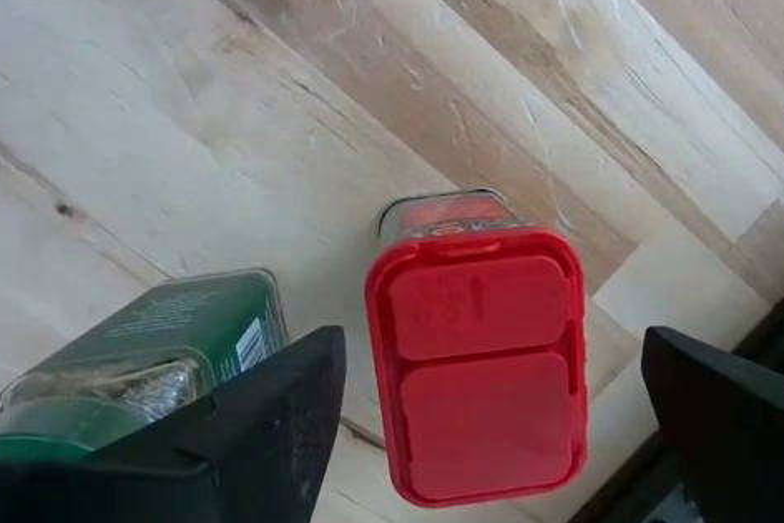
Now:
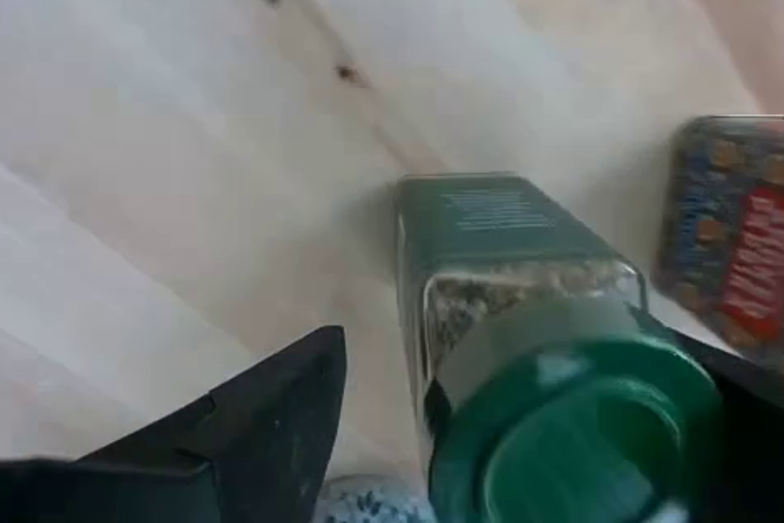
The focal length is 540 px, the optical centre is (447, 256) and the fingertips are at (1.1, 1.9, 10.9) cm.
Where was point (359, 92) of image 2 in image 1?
[79, 222]
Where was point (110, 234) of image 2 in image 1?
out of view
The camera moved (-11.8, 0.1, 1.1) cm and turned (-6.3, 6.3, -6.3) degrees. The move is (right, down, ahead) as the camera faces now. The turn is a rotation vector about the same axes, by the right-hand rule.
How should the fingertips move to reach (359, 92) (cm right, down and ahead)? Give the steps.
In image 1: (79, 222)
Lens distortion: small
Corrected for the turn = (79, 222) rotated by (6.3, -6.3, 6.3) degrees = (-13, 108)
Parallax in x = -13 - 359 = -372 px
Pixels from centre = -13 - 447 = -460 px
Depth = (focal length · move right - pixels from centre · move ahead) / parallax = (540 · (-11.8) - (-460) · 1.1) / (-372) = (-6372 - (-506)) / (-372) = -5866 / (-372) = 15.8 cm
Right of the camera = (x - centre x) · depth / focal length = (359 - 447) · 15.8 / 540 = -2.6 cm
Down from the camera = (y - centre y) · depth / focal length = (92 - 256) · 15.8 / 540 = -4.8 cm
Offset = (right, down, depth) - fingertips = (-2.6, -4.8, 15.8) - (1.1, 1.9, 10.9) = (-3.7, -6.7, 4.9) cm
Would the fingertips close on that exact spot? no
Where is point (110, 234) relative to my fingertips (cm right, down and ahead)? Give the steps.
In image 1: out of view, so can't triangulate
Depth ≈ 15.7 cm
Right of the camera = (x - centre x) · depth / focal length = (110 - 447) · 15.7 / 540 = -9.8 cm
Down from the camera = (y - centre y) · depth / focal length = (234 - 256) · 15.7 / 540 = -0.6 cm
Offset = (right, down, depth) - fingertips = (-9.8, -0.6, 15.7) - (1.1, 1.9, 10.9) = (-10.9, -2.5, 4.8) cm
Would the fingertips close on that exact spot? no
